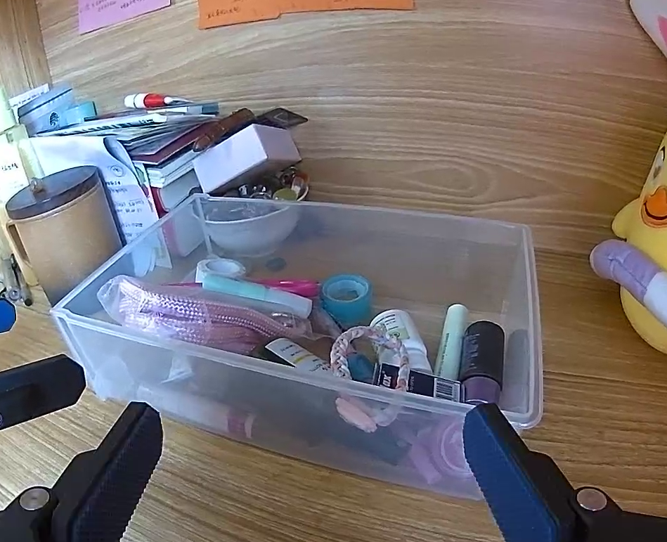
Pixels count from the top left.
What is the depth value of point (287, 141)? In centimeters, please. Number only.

39.2

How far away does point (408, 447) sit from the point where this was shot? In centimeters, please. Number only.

17.4

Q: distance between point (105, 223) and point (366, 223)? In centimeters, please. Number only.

22.1

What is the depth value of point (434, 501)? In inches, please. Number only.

7.5

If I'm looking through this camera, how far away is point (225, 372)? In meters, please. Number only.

0.186

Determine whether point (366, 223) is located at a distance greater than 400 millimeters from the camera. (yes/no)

No

